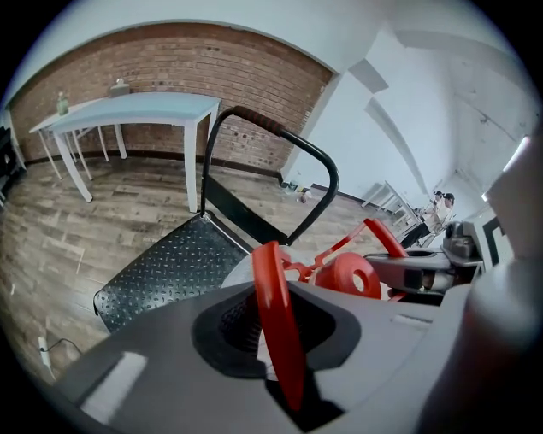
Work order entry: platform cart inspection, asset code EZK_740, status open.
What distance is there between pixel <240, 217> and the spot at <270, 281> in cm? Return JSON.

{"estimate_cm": 47.4}

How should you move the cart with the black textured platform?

Grip its curved black bar firmly and push it slowly, keeping clear of the table legs.

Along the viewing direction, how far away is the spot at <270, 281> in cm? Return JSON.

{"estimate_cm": 7.8}

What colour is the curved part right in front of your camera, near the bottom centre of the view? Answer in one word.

Red

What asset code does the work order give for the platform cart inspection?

The asset code given is EZK_740.

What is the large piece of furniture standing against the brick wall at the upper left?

It is a table with a light-coloured top and white legs.

